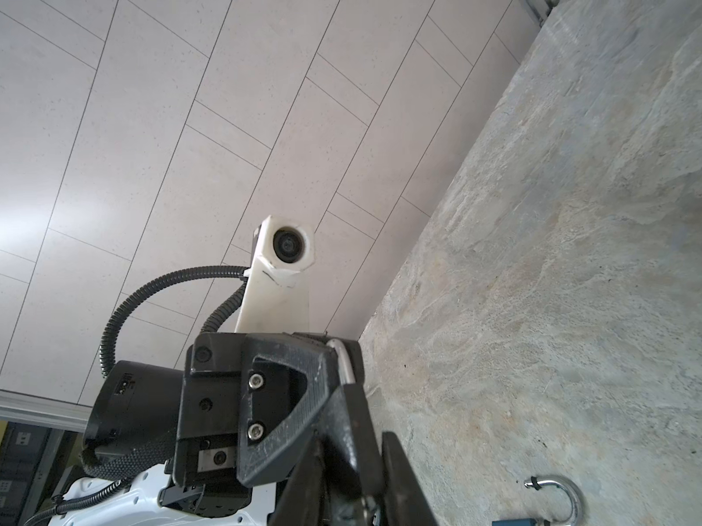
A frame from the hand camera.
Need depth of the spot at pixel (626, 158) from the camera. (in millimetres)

328 mm

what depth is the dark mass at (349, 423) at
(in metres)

0.074 m

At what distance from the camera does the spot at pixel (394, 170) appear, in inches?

23.4 in

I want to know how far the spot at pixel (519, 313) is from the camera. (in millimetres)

349 mm

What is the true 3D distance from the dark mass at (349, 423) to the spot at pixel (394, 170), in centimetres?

56.6 cm

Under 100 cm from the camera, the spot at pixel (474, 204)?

yes

